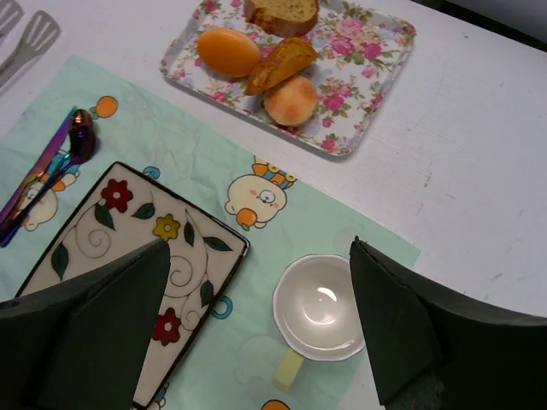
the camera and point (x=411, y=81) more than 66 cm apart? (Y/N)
N
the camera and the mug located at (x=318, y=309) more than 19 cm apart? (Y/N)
Y
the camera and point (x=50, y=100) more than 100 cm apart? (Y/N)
N
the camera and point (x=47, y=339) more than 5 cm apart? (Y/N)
Y
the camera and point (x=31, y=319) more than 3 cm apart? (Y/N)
Y
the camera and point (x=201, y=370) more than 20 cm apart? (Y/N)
Y
